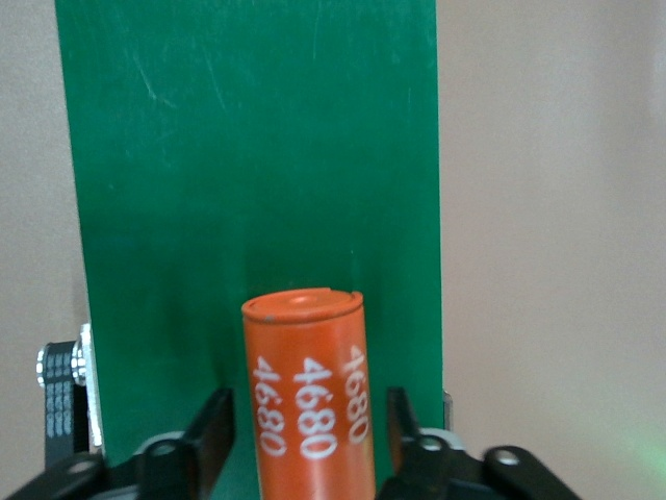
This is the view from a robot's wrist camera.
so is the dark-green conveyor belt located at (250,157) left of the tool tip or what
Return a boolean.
True
